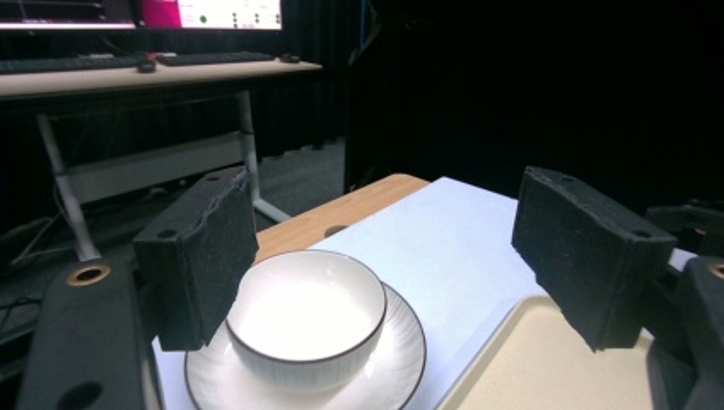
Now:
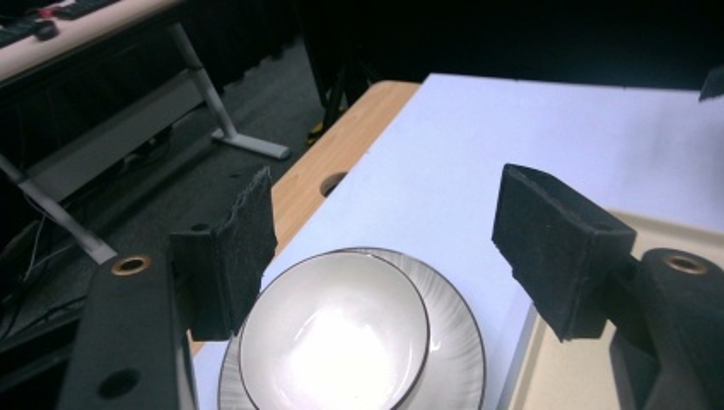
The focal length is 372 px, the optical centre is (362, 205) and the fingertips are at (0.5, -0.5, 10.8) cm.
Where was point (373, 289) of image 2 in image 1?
[343, 286]
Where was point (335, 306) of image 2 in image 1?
[306, 295]
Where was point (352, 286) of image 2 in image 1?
[327, 281]
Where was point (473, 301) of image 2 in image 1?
[428, 337]
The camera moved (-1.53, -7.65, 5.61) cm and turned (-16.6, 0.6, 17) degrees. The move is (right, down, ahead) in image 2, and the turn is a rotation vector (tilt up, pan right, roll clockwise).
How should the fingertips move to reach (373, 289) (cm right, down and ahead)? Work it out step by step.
Match in image 1: (343, 286)
Lens distortion: small
With the camera's turn undone = (343, 286) rotated by (16.6, -0.6, -17) degrees = (348, 181)
Shift in y = 181 - 289 = -108 px
Pixels from centre = 181 - 205 = -24 px
Depth = (focal length · move down - pixels from centre · move ahead) / shift = (372 · (-7.65) - (-24) · 5.61) / (-108) = (-2845.8 - (-134.64)) / (-108) = -2711.16 / (-108) = 25.1 cm
Right of the camera = (x - centre x) · depth / focal length = (373 - 362) · 25.1 / 372 = 0.7 cm
Down from the camera = (y - centre y) · depth / focal length = (289 - 205) · 25.1 / 372 = 5.7 cm
From the fingertips = (right, down, depth) - fingertips = (0.7, 5.7, 25.1) - (0.5, -0.5, 10.8) = (0.2, 6.2, 14.3) cm
Between the fingers? no
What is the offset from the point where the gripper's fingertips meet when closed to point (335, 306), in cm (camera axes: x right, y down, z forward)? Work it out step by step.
Match in image 1: (306, 295)
Lens distortion: small
With the camera's turn undone = (306, 295) rotated by (16.6, -0.6, -17) degrees = (316, 200)
Shift in y = 200 - 306 = -106 px
Pixels from centre = 200 - 205 = -5 px
Depth = (focal length · move down - pixels from centre · move ahead) / shift = (372 · (-7.65) - (-5) · 5.61) / (-106) = (-2845.8 - (-28.05)) / (-106) = -2817.75 / (-106) = 26.6 cm
Right of the camera = (x - centre x) · depth / focal length = (335 - 362) · 26.6 / 372 = -1.9 cm
Down from the camera = (y - centre y) · depth / focal length = (306 - 205) · 26.6 / 372 = 7.2 cm
From the fingertips = (right, down, depth) - fingertips = (-1.9, 7.2, 26.6) - (0.5, -0.5, 10.8) = (-2.4, 7.7, 15.8) cm
Between the fingers? no
